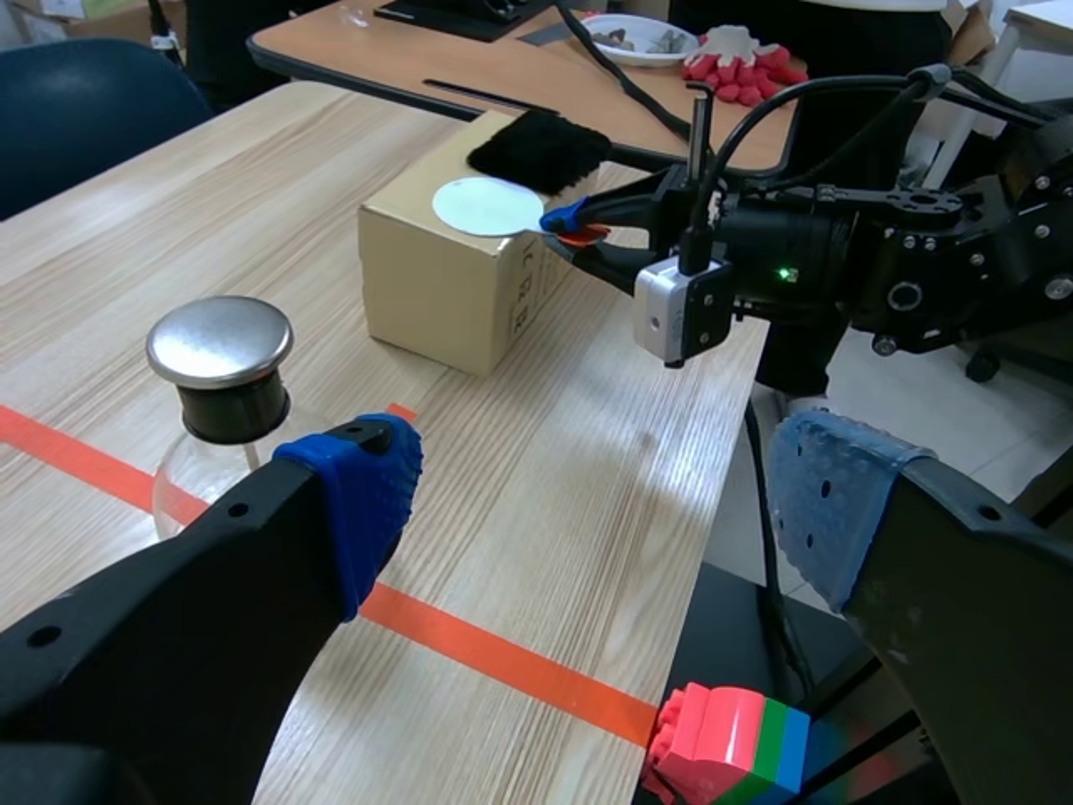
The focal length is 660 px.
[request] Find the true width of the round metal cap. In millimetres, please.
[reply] approx. 49 millimetres
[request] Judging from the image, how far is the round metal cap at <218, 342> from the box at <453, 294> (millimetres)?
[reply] approx. 198 millimetres
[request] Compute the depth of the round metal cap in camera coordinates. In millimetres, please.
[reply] approx. 235 millimetres
